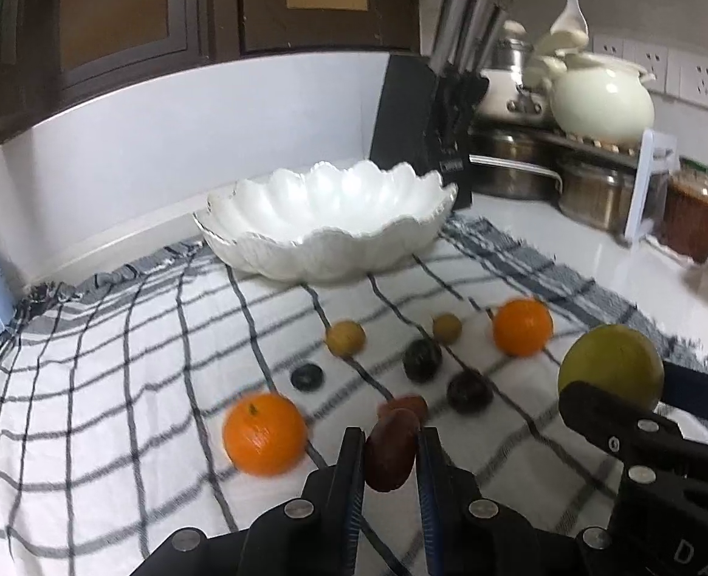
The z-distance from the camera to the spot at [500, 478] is 163 millimetres.
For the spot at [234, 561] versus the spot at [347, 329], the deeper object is the spot at [347, 329].
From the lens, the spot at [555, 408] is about 198 millimetres away.
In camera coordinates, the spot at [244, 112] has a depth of 481 millimetres.
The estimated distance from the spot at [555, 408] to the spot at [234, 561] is 206 millimetres.
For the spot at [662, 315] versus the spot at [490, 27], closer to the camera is the spot at [662, 315].
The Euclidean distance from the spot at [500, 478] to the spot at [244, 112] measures 529 millimetres.
